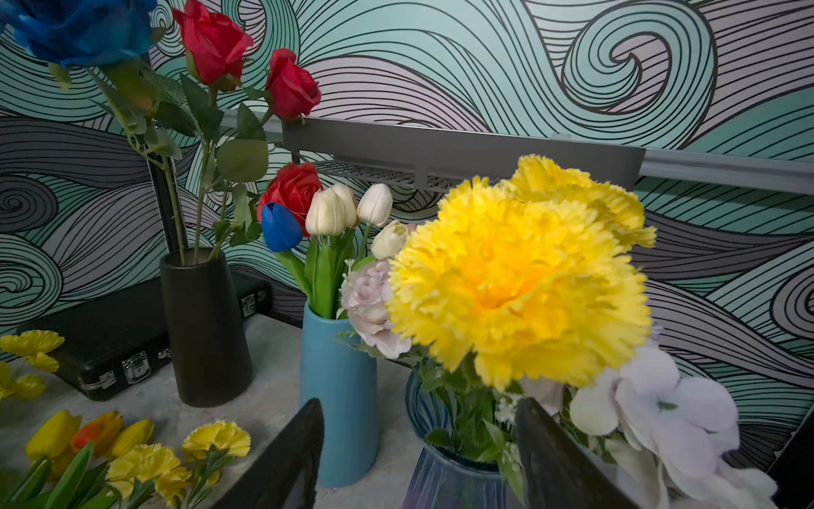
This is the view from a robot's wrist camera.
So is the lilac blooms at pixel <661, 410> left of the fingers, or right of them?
right
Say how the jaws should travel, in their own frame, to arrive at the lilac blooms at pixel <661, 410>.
right 10.2 cm, down 2.1 cm, forward 1.7 cm
